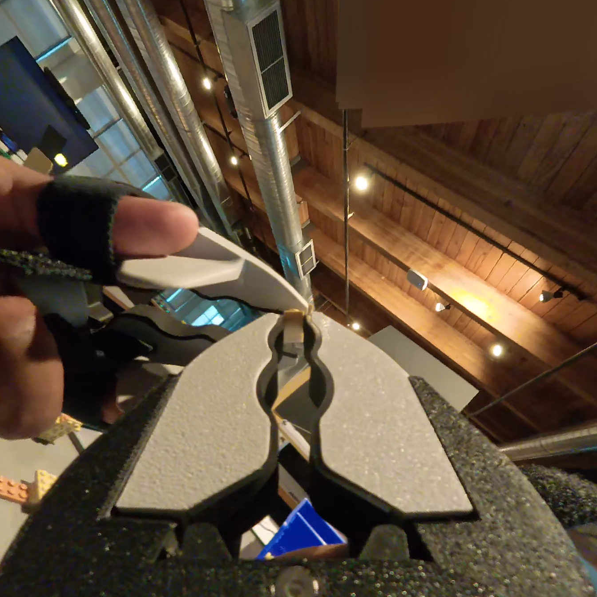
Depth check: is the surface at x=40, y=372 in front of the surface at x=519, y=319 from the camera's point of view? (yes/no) yes
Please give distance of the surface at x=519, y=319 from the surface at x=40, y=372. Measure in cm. around 421 cm
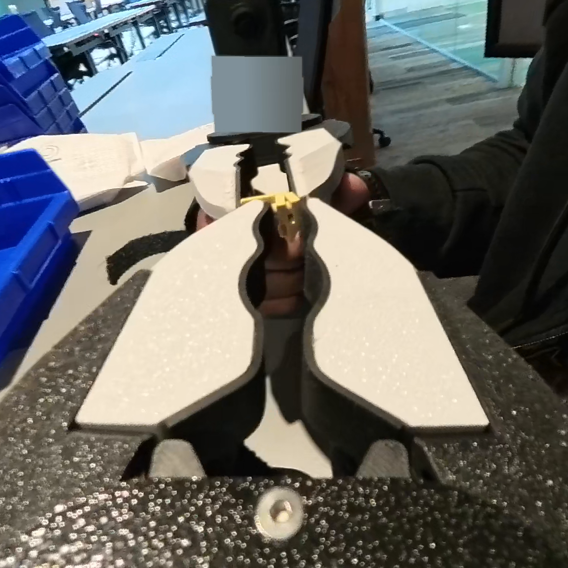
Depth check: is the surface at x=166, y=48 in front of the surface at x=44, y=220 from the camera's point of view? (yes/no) no
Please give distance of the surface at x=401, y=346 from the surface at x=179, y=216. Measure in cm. around 41 cm
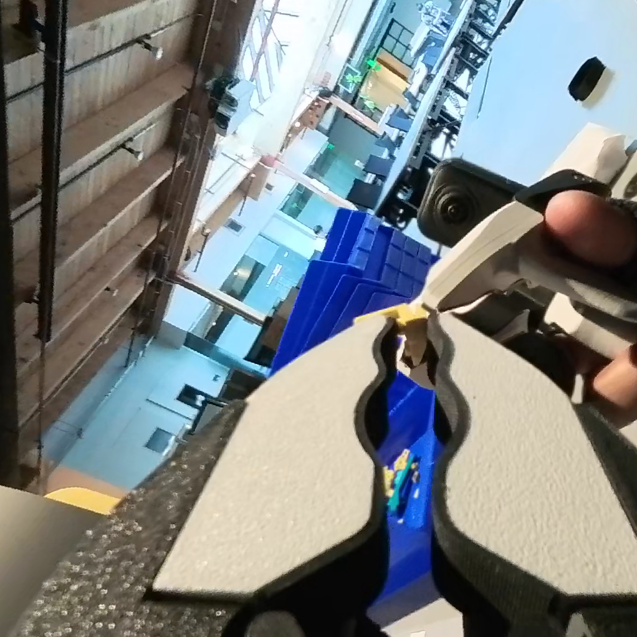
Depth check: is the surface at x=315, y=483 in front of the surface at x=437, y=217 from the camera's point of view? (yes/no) yes
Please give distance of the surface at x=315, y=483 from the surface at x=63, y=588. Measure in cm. around 3 cm
